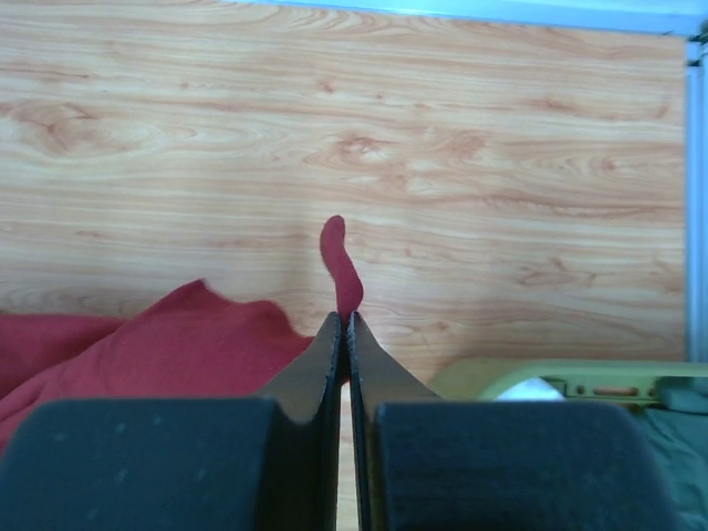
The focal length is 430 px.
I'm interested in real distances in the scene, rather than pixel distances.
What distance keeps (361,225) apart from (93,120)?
0.983ft

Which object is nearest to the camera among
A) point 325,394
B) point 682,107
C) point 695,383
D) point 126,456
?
point 126,456

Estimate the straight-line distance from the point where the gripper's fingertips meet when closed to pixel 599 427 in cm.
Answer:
11.8

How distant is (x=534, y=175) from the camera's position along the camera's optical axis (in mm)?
458

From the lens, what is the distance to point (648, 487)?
1.20 inches

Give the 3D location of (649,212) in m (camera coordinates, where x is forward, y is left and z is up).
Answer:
(0.460, -0.327, 0.055)

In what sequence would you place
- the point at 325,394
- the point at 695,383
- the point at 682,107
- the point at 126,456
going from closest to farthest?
the point at 126,456
the point at 325,394
the point at 695,383
the point at 682,107

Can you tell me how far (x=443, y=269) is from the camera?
0.448m

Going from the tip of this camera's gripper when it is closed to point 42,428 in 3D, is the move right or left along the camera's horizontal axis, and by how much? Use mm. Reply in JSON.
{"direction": "left", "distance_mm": 23}

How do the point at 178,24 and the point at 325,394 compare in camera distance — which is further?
the point at 178,24

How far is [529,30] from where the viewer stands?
1.533 feet

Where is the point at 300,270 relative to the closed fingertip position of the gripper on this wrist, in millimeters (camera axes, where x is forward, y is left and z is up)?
(292, 49, 13)

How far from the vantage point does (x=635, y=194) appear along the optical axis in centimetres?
46.1

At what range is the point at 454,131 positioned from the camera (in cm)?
45.7

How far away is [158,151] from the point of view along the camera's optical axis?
17.42 inches

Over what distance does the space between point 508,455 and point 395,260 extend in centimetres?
41.7

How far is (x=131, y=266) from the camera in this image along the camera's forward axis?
0.434 metres

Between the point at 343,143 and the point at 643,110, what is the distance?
334mm

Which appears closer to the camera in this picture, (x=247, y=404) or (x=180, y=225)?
(x=247, y=404)

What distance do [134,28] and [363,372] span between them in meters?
0.506

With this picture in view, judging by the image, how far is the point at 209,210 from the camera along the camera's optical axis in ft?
1.447

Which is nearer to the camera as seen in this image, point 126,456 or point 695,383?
point 126,456

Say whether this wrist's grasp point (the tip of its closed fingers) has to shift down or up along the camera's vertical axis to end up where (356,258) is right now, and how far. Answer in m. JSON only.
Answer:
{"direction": "up", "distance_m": 0.026}

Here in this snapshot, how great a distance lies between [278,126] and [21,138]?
10.42 inches

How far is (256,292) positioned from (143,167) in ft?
0.574

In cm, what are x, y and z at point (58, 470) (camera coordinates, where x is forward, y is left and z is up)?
(3.1, 2.1, -1.5)

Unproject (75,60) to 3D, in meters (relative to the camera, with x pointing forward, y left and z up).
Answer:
(0.444, 0.287, 0.214)
